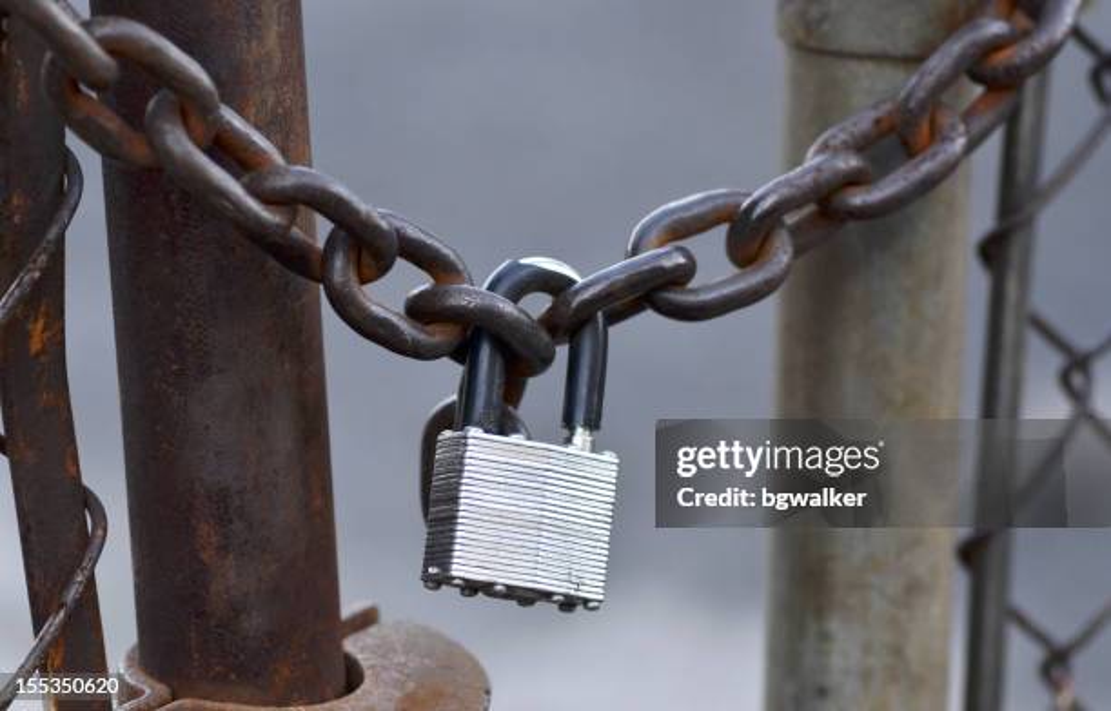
- the padlock at (x=523, y=477) width estimate: 0.038 metres
- the padlock shackle at (x=494, y=365) width estimate: 0.030 metres
- depth at the padlock shackle at (x=494, y=365): 0.563 metres
- lens-to-padlock at (x=523, y=477) distance: 0.563 metres
